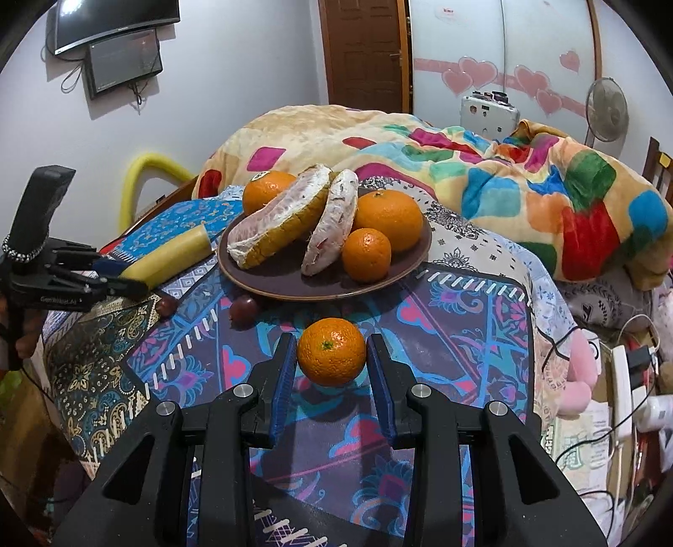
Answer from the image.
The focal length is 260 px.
Could you estimate how far the brown plate located at (404, 269) is from the camera?
~18 centimeters
How far from the camera would you say the patterned cloth located at (442, 337) is?
~16 centimeters
How much distance separates the camera from the big orange located at (389, 219)?
~19 centimeters
Please identify which of the dark red fruit located at (244, 310) and the colourful patchwork blanket located at (505, 177) is nearest the camera.
the dark red fruit
For this image, determine the depth of the spot at (189, 393).
~14 centimeters
